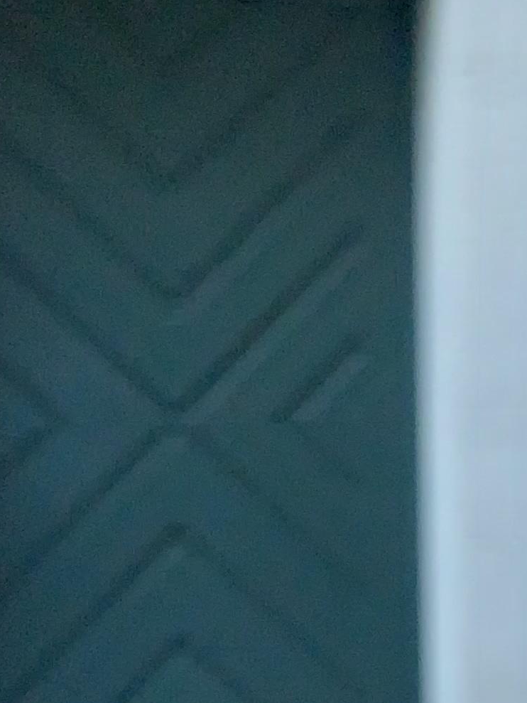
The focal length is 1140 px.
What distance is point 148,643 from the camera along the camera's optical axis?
7.76 feet

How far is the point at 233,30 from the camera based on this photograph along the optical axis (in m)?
2.43

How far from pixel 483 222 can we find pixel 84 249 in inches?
32.3

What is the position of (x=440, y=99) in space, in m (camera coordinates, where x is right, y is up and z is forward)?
(0.37, 0.52, 2.38)

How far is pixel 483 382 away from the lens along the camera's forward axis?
2.35m

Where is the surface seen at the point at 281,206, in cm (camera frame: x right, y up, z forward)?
(4, 30, 243)

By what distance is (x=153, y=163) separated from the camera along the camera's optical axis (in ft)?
7.88

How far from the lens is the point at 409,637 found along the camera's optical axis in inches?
93.8

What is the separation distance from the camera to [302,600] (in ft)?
7.89

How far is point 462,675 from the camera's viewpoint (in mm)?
2364

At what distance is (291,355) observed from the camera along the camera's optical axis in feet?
7.93

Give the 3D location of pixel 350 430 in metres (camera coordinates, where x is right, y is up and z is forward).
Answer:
(0.19, -0.17, 2.42)

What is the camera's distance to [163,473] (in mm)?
2382
